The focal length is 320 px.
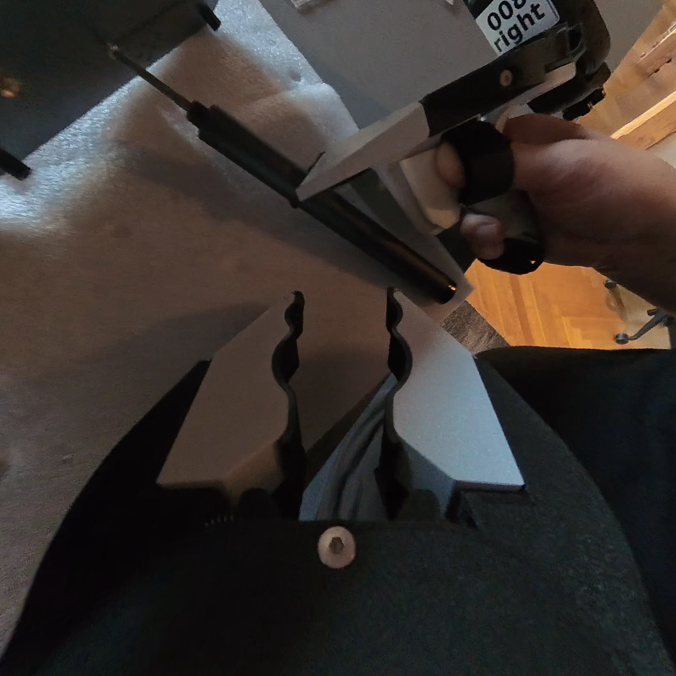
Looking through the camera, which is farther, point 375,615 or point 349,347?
point 349,347

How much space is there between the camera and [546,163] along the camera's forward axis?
142 mm

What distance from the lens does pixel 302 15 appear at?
0.733ft

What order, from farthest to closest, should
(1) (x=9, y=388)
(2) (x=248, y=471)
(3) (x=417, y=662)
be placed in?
(1) (x=9, y=388)
(2) (x=248, y=471)
(3) (x=417, y=662)

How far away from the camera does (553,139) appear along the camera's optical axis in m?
0.158

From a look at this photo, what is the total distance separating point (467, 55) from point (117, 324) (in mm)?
365

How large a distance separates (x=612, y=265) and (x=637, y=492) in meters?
0.128

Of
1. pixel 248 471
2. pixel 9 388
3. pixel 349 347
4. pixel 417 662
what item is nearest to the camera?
pixel 417 662

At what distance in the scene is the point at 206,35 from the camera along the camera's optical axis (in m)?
0.186

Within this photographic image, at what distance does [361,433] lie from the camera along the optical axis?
0.545 feet

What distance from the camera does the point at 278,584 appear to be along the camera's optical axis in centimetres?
4.8

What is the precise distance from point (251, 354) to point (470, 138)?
0.138 meters

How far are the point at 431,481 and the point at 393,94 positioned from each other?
0.277 metres

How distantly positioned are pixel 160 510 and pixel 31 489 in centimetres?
9.7

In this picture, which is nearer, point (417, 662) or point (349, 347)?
point (417, 662)

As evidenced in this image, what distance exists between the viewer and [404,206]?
0.514 feet

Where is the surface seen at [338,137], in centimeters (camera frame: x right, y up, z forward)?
(0.1, 13.1, 20.4)

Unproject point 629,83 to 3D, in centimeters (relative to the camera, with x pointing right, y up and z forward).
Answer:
(276.2, 241.0, 285.3)

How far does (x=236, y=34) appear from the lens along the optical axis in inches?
7.68

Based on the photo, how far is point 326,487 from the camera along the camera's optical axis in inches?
6.09

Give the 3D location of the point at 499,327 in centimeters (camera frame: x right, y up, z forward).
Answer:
(83.4, 5.9, 162.7)

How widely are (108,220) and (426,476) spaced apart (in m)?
0.167

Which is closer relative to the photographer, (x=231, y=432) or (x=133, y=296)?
(x=231, y=432)
